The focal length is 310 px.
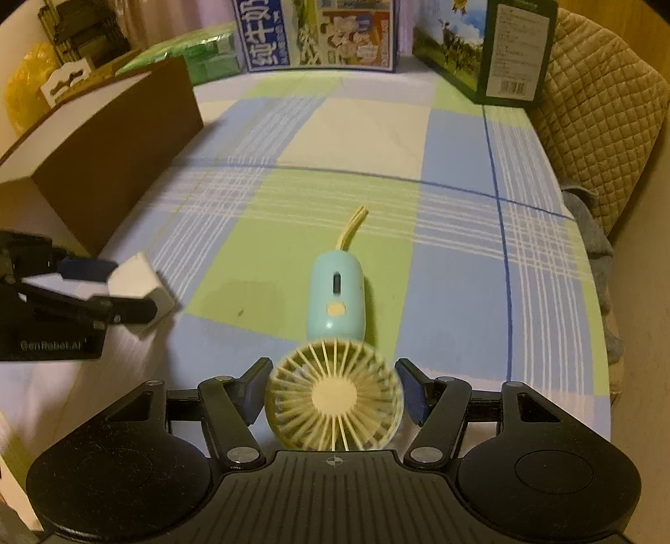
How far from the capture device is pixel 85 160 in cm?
20.3

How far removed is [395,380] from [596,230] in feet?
2.08

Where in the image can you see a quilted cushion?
[603,112]

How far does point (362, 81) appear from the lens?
41.8cm

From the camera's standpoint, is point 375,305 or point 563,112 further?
point 563,112

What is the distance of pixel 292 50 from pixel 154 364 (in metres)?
0.54

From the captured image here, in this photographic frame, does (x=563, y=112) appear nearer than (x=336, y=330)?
No

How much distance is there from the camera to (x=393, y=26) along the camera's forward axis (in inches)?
14.12

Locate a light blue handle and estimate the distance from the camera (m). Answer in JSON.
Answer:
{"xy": [337, 295], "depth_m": 0.156}

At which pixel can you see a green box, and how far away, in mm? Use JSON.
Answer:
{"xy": [498, 50], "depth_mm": 287}

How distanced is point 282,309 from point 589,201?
0.70 meters

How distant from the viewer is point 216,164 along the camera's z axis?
1.031ft

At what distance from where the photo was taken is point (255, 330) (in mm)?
201

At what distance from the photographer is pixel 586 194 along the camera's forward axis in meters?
0.49

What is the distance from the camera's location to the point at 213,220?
264 millimetres

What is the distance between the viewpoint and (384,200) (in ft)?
0.86

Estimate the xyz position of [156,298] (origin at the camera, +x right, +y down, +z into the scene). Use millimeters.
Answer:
(-126, 7, 195)

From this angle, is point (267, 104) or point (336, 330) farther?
point (267, 104)

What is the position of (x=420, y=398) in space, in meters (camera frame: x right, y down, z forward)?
(0.029, 0.037, 0.099)

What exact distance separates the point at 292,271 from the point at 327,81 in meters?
0.38
